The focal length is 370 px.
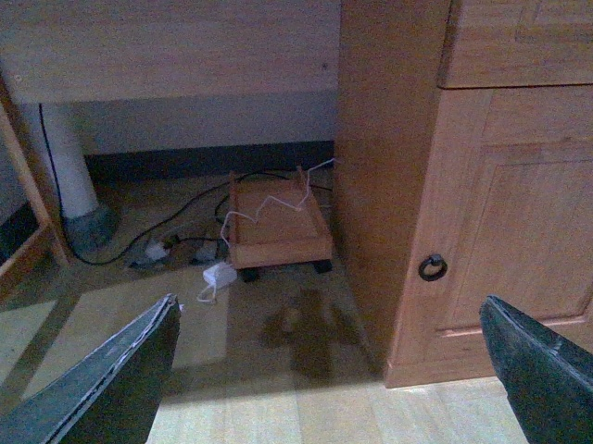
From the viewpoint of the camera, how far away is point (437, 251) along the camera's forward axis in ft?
1.628

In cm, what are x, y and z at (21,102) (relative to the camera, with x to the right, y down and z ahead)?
(-57.9, -26.2, 77.0)

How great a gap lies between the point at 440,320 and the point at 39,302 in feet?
3.006

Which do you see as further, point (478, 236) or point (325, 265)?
point (325, 265)

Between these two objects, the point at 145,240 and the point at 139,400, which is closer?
the point at 139,400

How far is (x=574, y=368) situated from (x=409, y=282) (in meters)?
0.465

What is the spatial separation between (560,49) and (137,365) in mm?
481

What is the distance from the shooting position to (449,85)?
380mm

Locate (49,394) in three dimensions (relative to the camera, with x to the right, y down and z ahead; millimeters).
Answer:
(-44, 30, 65)

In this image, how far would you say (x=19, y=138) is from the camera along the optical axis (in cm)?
84.7

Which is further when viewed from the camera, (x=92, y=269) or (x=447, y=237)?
(x=92, y=269)

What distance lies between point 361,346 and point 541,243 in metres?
0.398

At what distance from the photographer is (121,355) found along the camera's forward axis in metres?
0.074

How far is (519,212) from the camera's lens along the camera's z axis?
18.75 inches

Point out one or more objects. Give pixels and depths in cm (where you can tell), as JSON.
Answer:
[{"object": "white adapter", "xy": [220, 276], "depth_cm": 93.4}, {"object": "wheeled wooden stand", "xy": [276, 227]}]

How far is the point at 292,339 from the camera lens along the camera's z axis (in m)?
0.785

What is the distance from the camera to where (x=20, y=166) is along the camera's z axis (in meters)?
0.862

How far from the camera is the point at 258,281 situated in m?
0.948
